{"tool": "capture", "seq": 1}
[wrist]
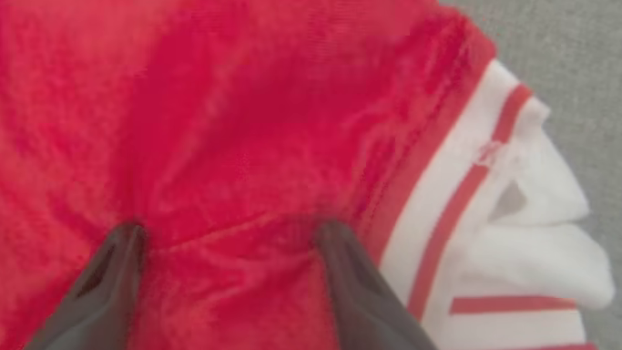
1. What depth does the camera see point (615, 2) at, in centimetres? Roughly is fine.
15 cm
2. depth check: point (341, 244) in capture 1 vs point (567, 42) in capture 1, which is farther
Point (567, 42) in capture 1
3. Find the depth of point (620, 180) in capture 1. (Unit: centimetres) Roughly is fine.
14 cm
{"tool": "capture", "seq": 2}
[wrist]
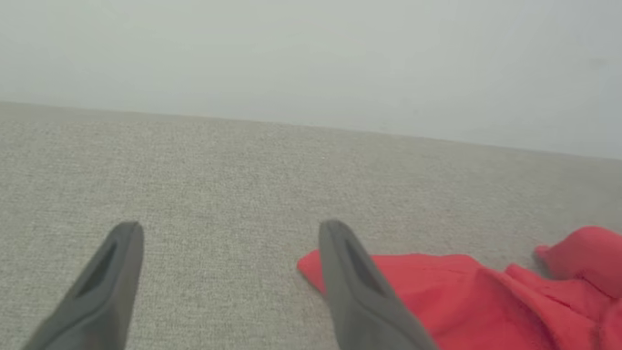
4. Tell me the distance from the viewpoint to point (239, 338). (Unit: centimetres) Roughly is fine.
20 cm
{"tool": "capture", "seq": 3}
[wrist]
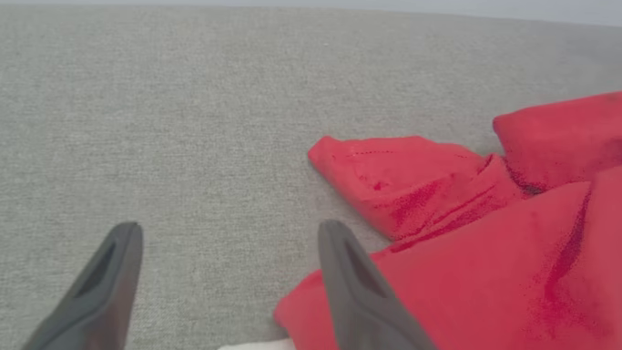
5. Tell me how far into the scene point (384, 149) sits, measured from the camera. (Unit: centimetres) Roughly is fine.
26 cm
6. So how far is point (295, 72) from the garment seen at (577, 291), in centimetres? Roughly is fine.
23 cm
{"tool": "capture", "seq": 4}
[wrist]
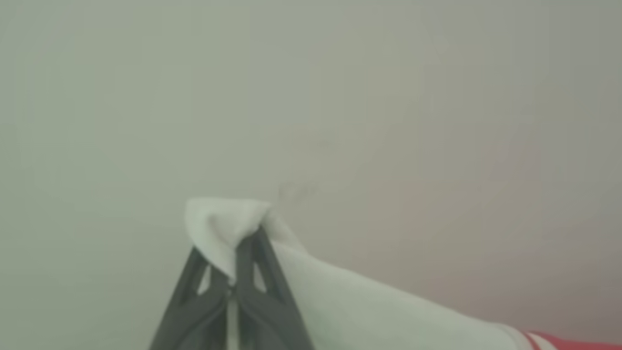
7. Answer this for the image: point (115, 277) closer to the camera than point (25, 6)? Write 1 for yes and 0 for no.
0
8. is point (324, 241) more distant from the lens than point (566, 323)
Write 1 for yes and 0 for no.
0
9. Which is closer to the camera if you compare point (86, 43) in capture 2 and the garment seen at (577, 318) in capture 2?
The garment seen at (577, 318) in capture 2
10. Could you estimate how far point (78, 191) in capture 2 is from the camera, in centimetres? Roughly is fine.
26 cm
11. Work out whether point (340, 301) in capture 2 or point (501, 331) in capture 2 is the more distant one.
Point (501, 331) in capture 2
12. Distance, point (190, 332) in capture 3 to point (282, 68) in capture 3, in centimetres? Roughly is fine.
21 cm
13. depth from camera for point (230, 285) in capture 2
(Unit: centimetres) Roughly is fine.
22 cm
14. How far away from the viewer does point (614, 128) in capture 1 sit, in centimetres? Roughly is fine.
14 cm
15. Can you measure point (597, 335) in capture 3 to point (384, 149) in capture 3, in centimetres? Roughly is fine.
14 cm
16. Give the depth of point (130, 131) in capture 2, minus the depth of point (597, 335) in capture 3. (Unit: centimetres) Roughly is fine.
21 cm
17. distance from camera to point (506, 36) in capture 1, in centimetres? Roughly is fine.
14 cm
